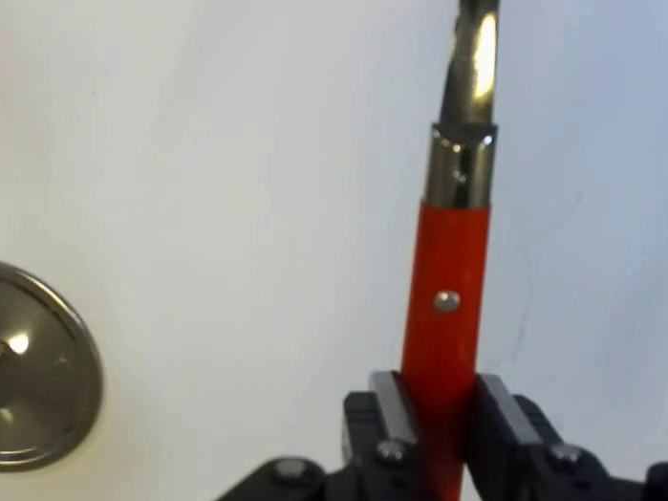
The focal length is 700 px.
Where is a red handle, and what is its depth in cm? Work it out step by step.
Location: (450, 245)
Edges: (404, 350), (476, 356)
Size in the image = sqrt((476 - 404)**2 + (356 - 350)**2) = 72 px
True size ~ 1.6 cm
Distance = focal length * true size / size in the image = 700 * 1.6 / 72 = 15.6 cm
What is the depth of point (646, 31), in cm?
24.4
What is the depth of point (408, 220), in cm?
27.5
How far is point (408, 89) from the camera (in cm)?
25.8
